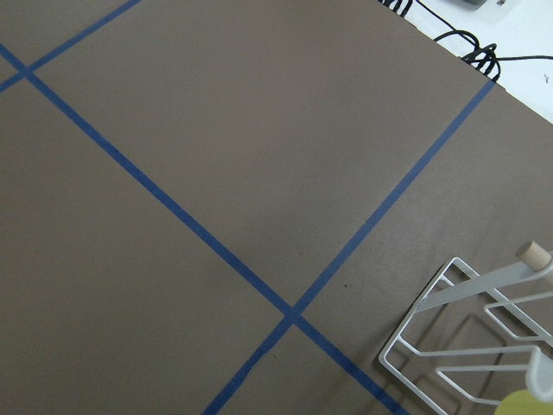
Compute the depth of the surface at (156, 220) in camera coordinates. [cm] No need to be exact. Its depth is about 40cm.
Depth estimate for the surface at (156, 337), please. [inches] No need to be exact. Roughly 14in from the viewpoint.
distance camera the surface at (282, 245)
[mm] Roughly 400mm from the viewpoint.
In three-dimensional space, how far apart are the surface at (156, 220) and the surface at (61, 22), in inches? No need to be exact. Around 11in.
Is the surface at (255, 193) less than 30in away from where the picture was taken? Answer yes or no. yes
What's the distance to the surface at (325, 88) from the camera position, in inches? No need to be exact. About 19in.
